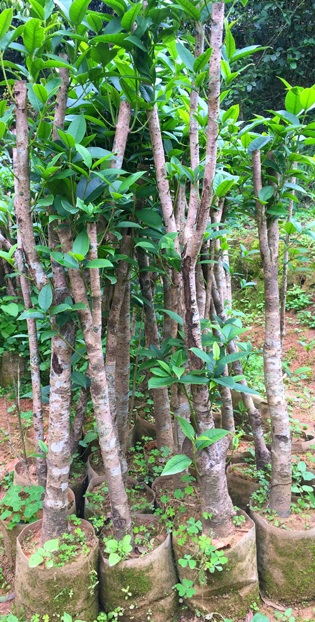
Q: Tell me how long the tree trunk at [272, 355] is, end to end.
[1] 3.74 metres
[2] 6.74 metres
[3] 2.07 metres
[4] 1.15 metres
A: 4
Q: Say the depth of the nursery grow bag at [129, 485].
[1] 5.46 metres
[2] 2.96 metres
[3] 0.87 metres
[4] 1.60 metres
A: 4
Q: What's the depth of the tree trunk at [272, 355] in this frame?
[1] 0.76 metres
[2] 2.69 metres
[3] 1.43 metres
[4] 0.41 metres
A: 3
